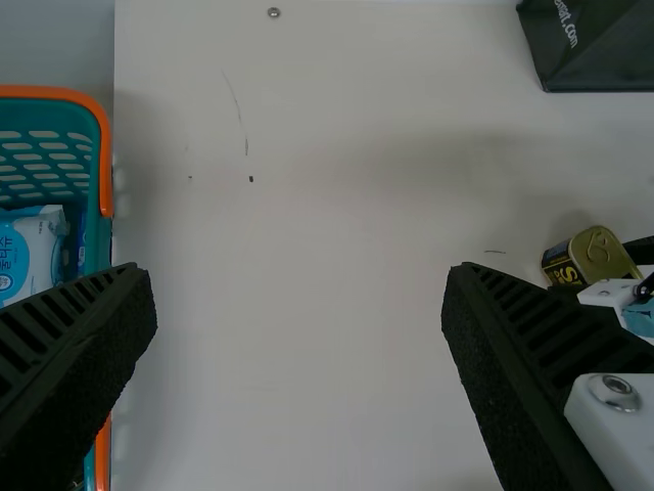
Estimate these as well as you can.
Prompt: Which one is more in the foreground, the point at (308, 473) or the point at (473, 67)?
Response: The point at (308, 473)

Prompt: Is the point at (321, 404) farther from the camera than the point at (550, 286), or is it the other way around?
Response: The point at (550, 286)

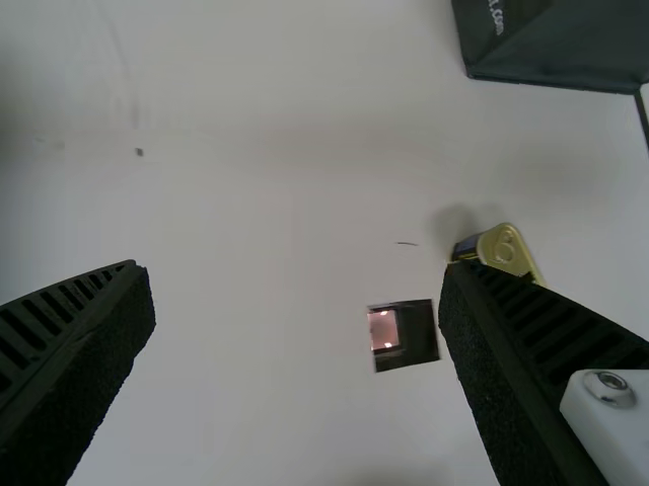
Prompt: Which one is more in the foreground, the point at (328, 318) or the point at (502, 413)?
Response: The point at (502, 413)

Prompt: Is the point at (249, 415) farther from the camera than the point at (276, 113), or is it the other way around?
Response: The point at (276, 113)

